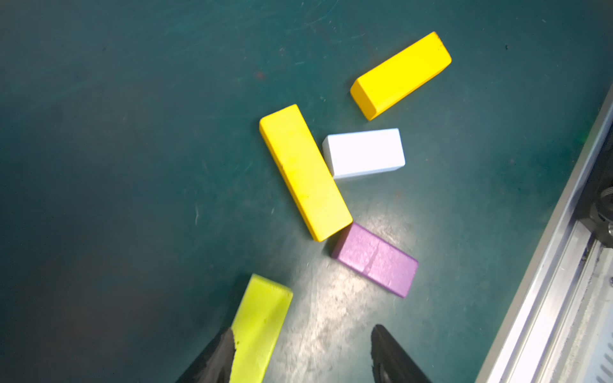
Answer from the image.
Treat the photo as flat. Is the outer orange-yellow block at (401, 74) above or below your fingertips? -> above
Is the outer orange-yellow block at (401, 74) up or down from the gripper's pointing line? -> up
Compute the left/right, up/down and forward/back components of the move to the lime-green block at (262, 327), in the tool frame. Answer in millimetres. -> 25 mm to the left, 35 mm down, 23 mm forward
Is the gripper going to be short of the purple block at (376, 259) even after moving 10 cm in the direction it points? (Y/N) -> N
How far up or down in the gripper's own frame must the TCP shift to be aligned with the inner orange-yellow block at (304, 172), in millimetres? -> 38 mm up
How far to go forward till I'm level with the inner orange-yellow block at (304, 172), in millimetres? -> 80 mm
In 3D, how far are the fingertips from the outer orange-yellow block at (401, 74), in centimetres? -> 18.2 cm
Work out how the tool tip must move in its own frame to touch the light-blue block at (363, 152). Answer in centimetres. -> 4.5 cm to the right, 4.8 cm up, 9.7 cm forward
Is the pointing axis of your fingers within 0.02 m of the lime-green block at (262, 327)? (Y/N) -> N
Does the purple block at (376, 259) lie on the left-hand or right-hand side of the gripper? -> right
